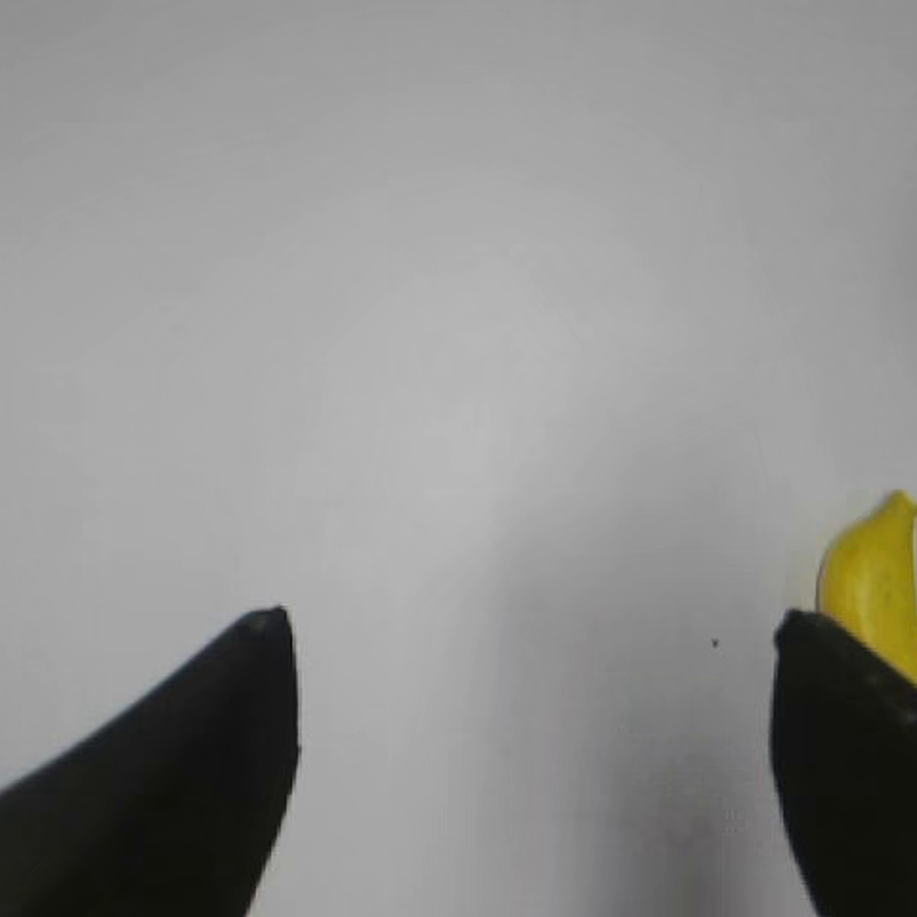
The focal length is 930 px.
**how far do the fingers have to go forward to get to the yellow banana at (868, 583)
a) 4.7 in
b) 8.8 in
c) 16.6 in
d) 2.5 in**
b

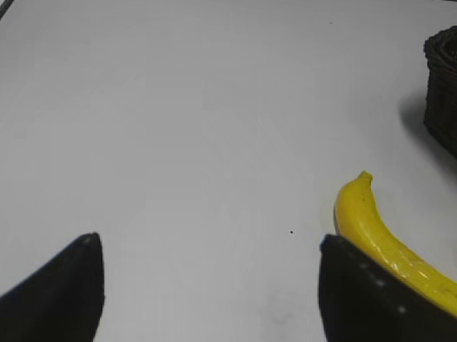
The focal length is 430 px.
**how far do the fingers have to go forward to get to the yellow banana at (360, 225)
a) 8.8 in
b) 14.6 in**
a

